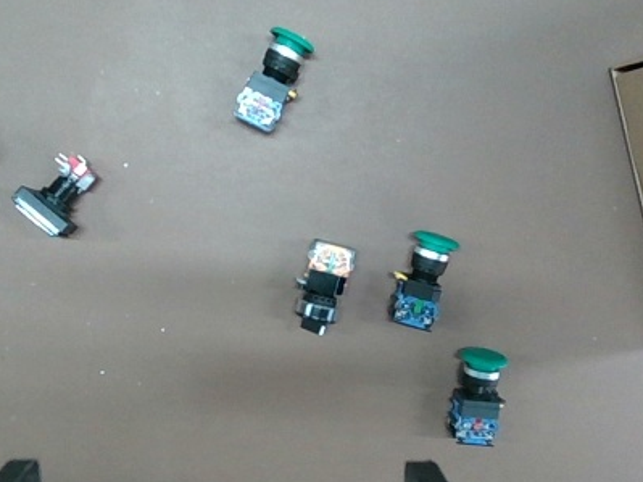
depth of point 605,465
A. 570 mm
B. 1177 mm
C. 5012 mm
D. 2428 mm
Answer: A.
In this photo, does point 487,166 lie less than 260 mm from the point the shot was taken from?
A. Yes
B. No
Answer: B.
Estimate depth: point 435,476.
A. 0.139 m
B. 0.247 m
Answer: A.
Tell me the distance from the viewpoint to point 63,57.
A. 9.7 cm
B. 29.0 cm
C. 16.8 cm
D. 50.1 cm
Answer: D.
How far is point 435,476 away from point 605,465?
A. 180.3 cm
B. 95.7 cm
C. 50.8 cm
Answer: C.
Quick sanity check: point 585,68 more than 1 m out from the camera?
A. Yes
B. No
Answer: B.
